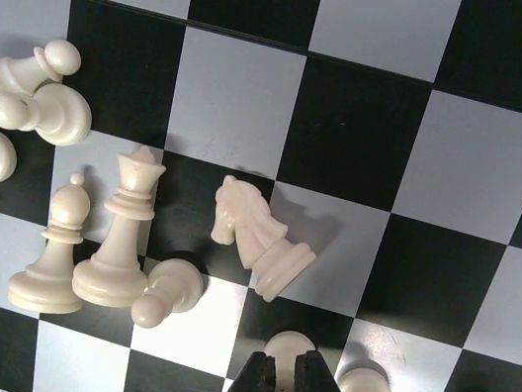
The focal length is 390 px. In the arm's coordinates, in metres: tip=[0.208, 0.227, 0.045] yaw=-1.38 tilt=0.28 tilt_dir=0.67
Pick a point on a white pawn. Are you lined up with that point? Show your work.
White pawn: pixel (286, 346)
Going straight down, the gripper lands at: (296, 333)
Error right in the image ≈ -0.002 m
Error up in the image ≈ -0.002 m
Image right, in the arm's axes = (cos(yaw), sin(yaw)) = (cos(-1.38), sin(-1.38)) = (0.190, -0.982)
Image up, in the arm's axes = (-sin(yaw), cos(yaw)) = (0.982, 0.190)
Move = error right × image right + error up × image up = -0.002 × (0.190, -0.982) + (-0.002) × (0.982, 0.190) = (-0.002, 0.002) m
Target = tip + move = (0.208, 0.227) + (-0.002, 0.002) = (0.206, 0.229) m
Length of the move = √((-0.002)² + 0.002²) = 0.003 m
Lined up (within 0.02 m)? 0.003 < 0.02, so yes
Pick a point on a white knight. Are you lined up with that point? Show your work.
White knight: pixel (258, 238)
Going straight down, the gripper lands at: (296, 333)
Error right in the image ≈ -0.008 m
Error up in the image ≈ 0.031 m
Image right, in the arm's axes = (cos(yaw), sin(yaw)) = (cos(-1.38), sin(-1.38)) = (0.190, -0.982)
Image up, in the arm's axes = (-sin(yaw), cos(yaw)) = (0.982, 0.190)
Move = error right × image right + error up × image up = -0.008 × (0.190, -0.982) + 0.031 × (0.982, 0.190) = (0.029, 0.014) m
Target = tip + move = (0.208, 0.227) + (0.029, 0.014) = (0.237, 0.241) m
Length of the move = √(0.029² + 0.014²) = 0.032 m
Lined up (within 0.02 m)? 0.032 ≥ 0.02, so no
